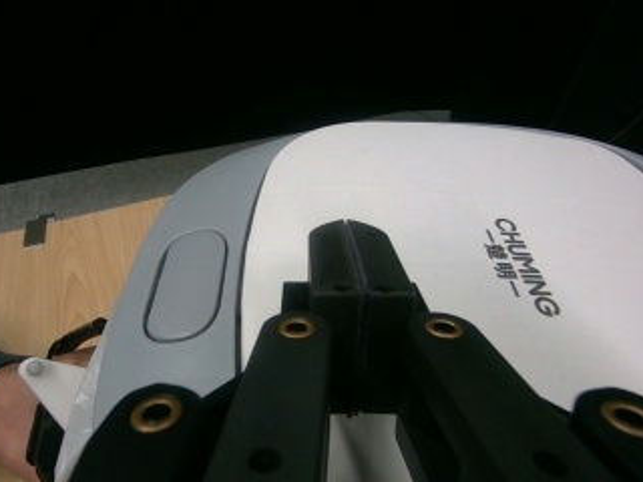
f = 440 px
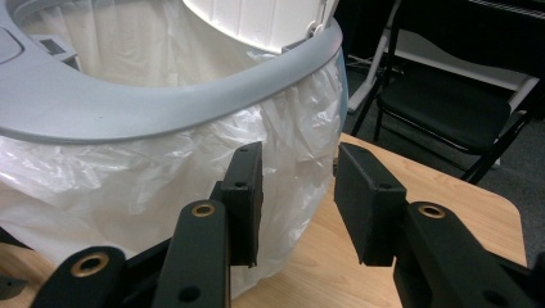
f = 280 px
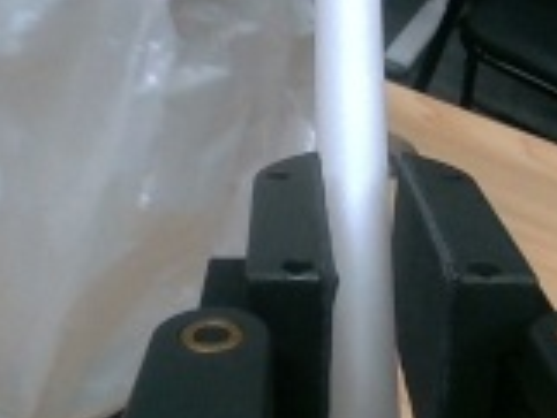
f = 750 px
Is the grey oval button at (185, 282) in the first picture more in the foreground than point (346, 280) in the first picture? No.
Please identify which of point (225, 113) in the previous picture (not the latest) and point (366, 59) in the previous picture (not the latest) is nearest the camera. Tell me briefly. point (225, 113) in the previous picture (not the latest)
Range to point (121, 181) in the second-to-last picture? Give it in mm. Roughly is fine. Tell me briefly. It's 103 millimetres away.
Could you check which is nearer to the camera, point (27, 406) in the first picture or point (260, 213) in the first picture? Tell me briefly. Should be point (260, 213) in the first picture.
